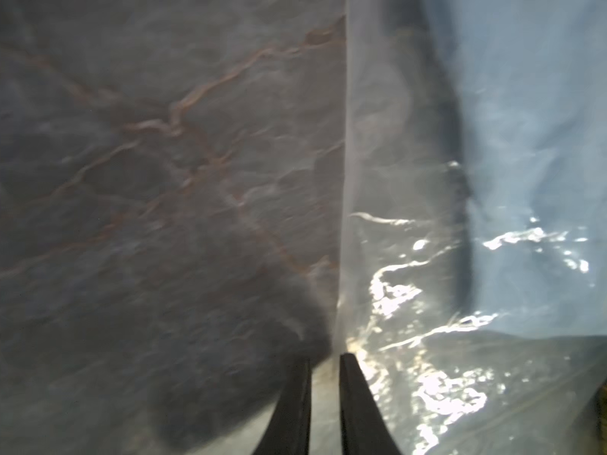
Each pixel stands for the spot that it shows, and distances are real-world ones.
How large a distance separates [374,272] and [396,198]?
0.097 feet

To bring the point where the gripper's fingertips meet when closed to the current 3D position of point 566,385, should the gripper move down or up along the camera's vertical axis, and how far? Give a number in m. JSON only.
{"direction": "down", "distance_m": 0.034}

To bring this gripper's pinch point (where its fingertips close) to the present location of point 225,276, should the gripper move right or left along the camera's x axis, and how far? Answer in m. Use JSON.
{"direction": "left", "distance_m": 0.032}

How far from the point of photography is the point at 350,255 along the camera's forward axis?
0.336ft

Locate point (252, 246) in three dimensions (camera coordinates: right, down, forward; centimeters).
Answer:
(-1.8, 0.6, 9.2)

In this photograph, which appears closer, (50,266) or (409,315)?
(50,266)

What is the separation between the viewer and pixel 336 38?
3.59 inches

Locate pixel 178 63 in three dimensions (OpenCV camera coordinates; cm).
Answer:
(-3.9, -4.9, 8.3)

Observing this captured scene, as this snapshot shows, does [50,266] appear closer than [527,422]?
Yes

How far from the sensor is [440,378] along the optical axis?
11.7 centimetres

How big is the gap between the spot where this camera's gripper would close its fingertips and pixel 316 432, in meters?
0.028

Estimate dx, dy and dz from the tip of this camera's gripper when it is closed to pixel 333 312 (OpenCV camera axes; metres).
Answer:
(0.006, -0.017, 0.007)

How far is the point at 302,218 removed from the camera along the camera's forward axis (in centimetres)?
9.6

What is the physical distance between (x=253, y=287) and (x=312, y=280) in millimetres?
22

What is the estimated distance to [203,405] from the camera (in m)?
0.090

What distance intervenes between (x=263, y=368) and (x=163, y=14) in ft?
0.375

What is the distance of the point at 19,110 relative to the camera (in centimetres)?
7.4

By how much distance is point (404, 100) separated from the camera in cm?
8.9

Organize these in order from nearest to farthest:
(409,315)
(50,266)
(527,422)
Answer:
(50,266) < (409,315) < (527,422)

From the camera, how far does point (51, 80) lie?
0.075m

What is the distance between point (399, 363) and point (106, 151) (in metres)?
0.132

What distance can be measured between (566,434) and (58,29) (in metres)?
0.287

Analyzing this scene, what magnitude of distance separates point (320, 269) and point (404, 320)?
0.044 metres

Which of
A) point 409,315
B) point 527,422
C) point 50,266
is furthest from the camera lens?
point 527,422

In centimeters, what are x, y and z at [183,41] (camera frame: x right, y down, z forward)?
(-3.8, -5.5, 8.3)

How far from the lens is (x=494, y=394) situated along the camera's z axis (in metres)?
0.124

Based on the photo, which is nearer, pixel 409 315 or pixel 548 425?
pixel 409 315
